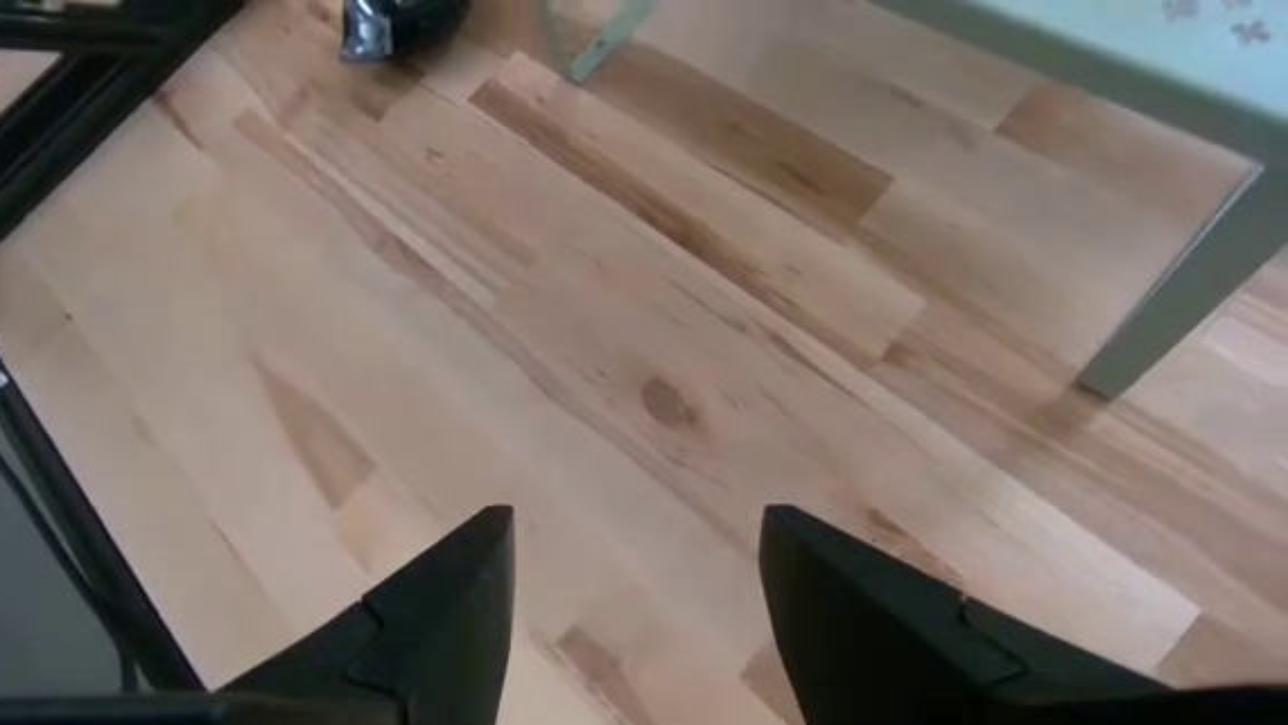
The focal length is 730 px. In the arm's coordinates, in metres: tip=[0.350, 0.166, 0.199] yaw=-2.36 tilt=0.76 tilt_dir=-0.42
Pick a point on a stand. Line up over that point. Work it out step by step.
Stand: pixel (1180, 285)
Spot straight below the gripper: (772, 616)
Offset right in the picture ~ 0.133 m
Offset up in the picture ~ 0.088 m
Picture right, in the arm's axes = (cos(yaw), sin(yaw)) = (cos(-2.36), sin(-2.36)) = (-0.710, -0.704)
Picture up, in the arm's axes = (-sin(yaw), cos(yaw)) = (0.704, -0.710)
Move = offset right * picture right + offset up * picture up = 0.133 * (-0.710, -0.704) + 0.088 * (0.704, -0.710) = (-0.032, -0.156) m
New position = tip + move = (0.350, 0.166) + (-0.032, -0.156) = (0.318, 0.010) m
Length of the move = sqrt((-0.032)**2 + (-0.156)**2) = 0.159 m
Lined up before moving (within 0.02 m)? 0.159 >= 0.02, so no
